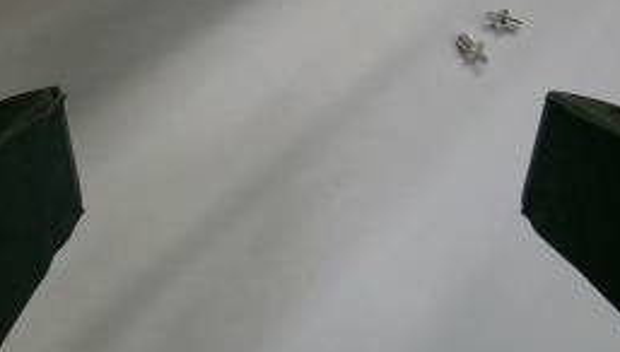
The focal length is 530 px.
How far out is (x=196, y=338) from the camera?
16.7 centimetres

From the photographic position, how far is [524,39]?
0.238 m

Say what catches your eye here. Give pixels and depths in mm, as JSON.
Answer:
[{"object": "screws", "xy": [502, 22], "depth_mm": 238}]

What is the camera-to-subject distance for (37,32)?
195mm

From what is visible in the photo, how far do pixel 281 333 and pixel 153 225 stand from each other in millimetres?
57

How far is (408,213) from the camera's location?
197 millimetres

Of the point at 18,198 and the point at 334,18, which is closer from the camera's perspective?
the point at 18,198

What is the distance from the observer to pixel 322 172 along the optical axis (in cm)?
19.6

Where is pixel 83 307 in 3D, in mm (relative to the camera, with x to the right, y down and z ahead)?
(-73, 42, 164)

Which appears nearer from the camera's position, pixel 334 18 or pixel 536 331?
pixel 536 331

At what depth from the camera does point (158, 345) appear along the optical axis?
0.164 m

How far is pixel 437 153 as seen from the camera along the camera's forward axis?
0.685 ft

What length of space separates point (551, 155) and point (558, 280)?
0.128 meters

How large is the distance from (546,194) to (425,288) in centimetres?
10.3

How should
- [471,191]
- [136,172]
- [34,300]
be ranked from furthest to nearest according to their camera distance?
[471,191]
[136,172]
[34,300]

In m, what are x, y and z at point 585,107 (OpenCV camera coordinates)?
(0.044, -0.011, 0.086)

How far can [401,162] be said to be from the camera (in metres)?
0.204

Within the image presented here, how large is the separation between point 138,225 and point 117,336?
0.037 metres
